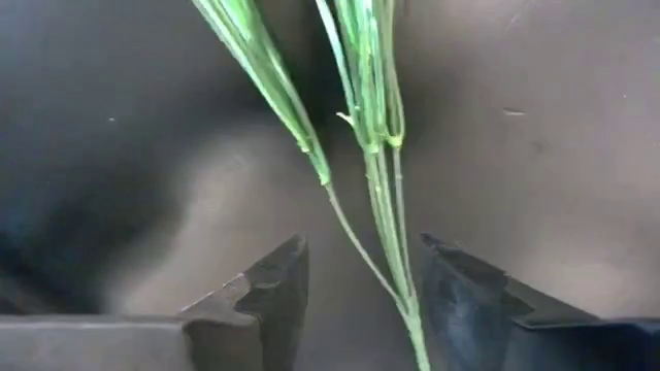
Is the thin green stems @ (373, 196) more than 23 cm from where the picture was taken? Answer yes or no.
No.
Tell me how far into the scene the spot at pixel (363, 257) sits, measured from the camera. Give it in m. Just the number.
0.152
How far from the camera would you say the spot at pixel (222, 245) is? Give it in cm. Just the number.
14.6
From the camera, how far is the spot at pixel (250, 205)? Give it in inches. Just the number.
5.4
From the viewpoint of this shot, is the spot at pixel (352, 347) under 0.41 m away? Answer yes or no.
Yes.
